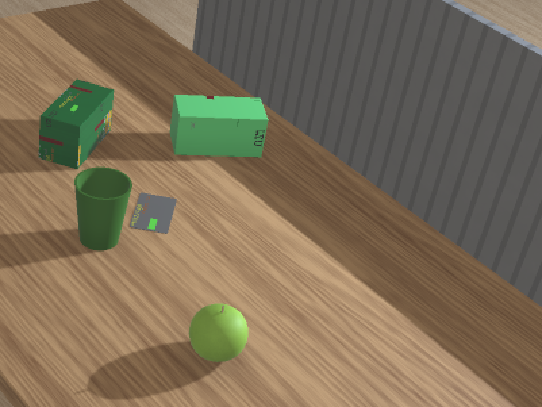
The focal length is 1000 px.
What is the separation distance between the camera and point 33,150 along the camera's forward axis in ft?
4.934

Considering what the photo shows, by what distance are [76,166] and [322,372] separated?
20.01 inches

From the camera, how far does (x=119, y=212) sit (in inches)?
51.46

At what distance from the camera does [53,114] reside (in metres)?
1.456

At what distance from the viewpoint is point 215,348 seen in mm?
1165

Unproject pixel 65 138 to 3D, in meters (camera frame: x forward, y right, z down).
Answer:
(1.457, -0.299, -0.094)

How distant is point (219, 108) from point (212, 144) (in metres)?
0.055

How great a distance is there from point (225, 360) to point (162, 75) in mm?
721

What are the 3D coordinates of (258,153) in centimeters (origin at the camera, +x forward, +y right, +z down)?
(158.6, -1.9, -7.9)

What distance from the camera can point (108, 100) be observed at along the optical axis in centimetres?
153.3

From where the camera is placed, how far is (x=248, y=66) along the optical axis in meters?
2.090

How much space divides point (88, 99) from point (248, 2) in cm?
62.6

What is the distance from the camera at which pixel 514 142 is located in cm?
162.5

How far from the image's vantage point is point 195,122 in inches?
60.17

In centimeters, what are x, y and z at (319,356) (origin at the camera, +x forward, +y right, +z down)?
(124.1, 6.0, 19.0)

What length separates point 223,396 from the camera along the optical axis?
115.9 centimetres

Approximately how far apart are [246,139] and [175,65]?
0.994 feet

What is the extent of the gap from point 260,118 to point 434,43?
1.164ft

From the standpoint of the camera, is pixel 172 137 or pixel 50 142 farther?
pixel 172 137
